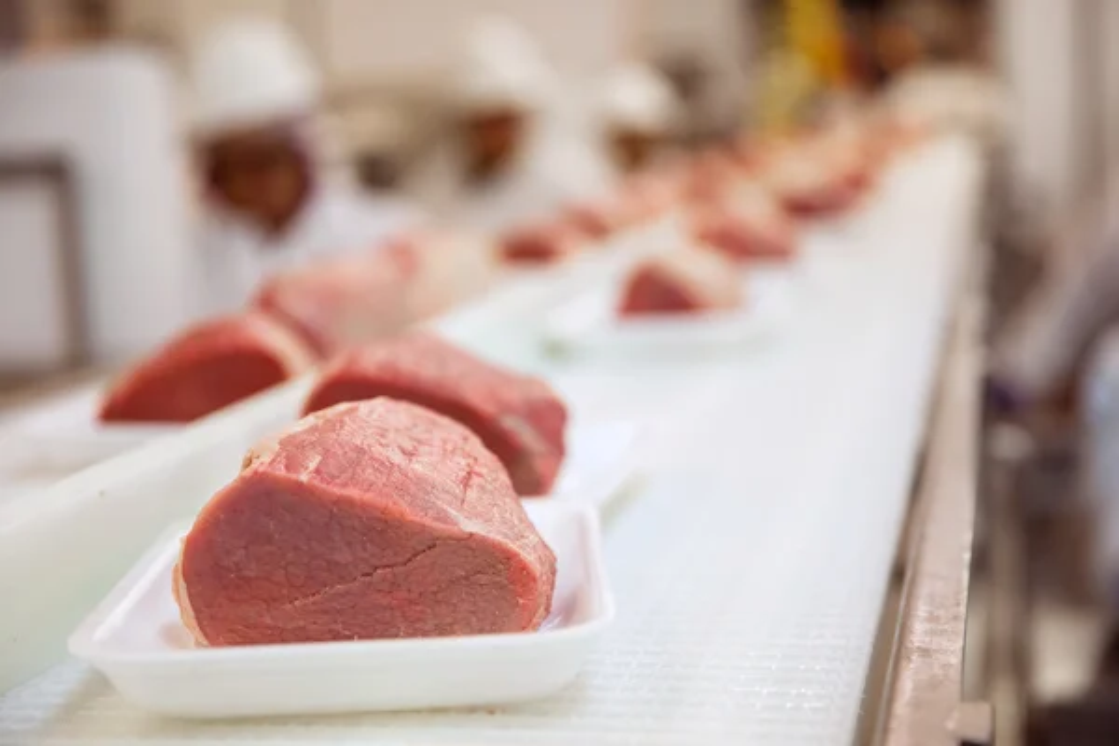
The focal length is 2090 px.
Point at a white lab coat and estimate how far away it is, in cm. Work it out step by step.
Location: (290, 248)
Edges: (196, 280), (405, 202)
Size in pixels = √((405 − 196)² + (280 − 202)²) = 223 px
Real size ≈ 42.5 cm
Depth = focal length × real size / size in pixels = 2090 × 42.5 / 223 = 398.3 cm
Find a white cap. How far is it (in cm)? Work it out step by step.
Location: (250, 77)
Edges: (194, 86), (310, 66)
Size in pixels = √((310 − 194)² + (86 − 66)²) = 118 px
Real size ≈ 21.3 cm
Depth = focal length × real size / size in pixels = 2090 × 21.3 / 118 = 377.3 cm
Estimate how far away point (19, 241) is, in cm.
347.4
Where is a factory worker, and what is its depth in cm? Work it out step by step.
Location: (269, 165)
Edges: (239, 23), (291, 265)
Size in pixels = √((291 − 239)² + (265 − 23)²) = 248 px
Real size ≈ 45.6 cm
Depth = focal length × real size / size in pixels = 2090 × 45.6 / 248 = 384.3 cm
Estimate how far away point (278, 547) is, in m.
1.821
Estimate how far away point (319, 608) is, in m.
1.823
